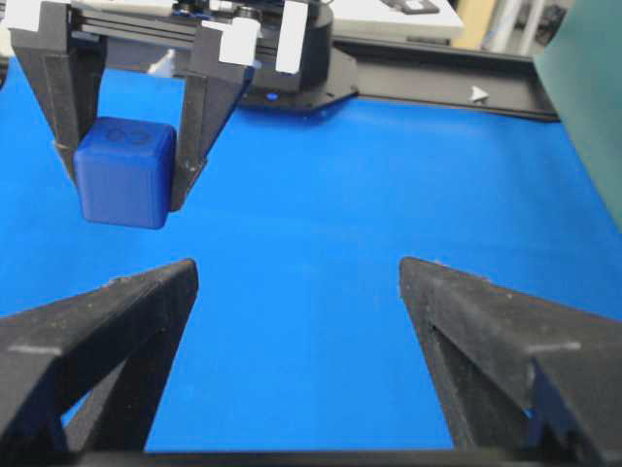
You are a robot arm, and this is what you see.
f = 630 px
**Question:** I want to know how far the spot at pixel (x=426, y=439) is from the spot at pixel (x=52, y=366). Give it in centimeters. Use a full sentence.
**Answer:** A string stretched from the spot at pixel (x=426, y=439) to the spot at pixel (x=52, y=366) would measure 39 cm.

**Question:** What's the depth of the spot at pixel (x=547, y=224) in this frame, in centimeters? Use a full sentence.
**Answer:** In camera coordinates, the spot at pixel (x=547, y=224) has a depth of 62 cm.

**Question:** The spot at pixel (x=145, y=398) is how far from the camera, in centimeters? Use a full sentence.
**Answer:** The camera sees the spot at pixel (x=145, y=398) at a depth of 12 cm.

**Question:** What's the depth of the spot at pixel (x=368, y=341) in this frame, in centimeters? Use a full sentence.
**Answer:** Looking through the camera, the spot at pixel (x=368, y=341) is about 49 cm away.

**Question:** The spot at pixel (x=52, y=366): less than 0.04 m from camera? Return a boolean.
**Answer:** false

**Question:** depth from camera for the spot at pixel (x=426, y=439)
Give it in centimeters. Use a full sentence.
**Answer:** From where the picture was taken, the spot at pixel (x=426, y=439) is about 44 cm away.

